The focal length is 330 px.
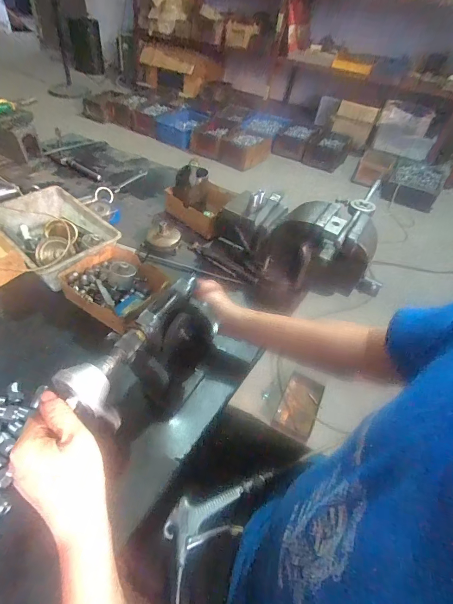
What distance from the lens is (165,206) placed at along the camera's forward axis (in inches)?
32.69

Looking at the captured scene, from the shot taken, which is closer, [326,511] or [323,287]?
[326,511]

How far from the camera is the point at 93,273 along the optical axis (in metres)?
0.60

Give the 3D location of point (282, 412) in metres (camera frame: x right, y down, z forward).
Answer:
(0.187, 0.393, 1.174)

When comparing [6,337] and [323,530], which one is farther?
[6,337]

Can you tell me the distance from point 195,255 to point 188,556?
53.4 centimetres

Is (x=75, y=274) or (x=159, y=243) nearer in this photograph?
(x=75, y=274)

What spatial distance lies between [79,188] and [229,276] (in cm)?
52.4

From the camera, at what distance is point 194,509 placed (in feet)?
1.60

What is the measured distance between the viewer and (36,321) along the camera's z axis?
52.3cm

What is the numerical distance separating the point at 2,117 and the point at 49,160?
0.628ft

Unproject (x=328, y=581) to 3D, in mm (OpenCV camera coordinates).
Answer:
(70, 197, 234)

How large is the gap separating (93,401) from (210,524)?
326 mm

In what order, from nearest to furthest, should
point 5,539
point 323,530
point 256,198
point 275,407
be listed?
1. point 323,530
2. point 5,539
3. point 256,198
4. point 275,407

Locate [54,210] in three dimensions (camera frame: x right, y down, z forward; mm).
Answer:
(-414, -220, 749)

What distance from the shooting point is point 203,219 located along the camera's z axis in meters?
0.73

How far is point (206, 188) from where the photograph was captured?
80.8cm

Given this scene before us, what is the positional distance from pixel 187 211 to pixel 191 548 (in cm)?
64.9

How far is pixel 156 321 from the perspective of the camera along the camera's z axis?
35.3 cm

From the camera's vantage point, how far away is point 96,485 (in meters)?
0.24

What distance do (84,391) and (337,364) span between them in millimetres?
357

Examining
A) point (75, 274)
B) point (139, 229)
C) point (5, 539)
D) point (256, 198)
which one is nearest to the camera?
point (5, 539)

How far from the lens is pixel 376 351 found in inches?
18.81
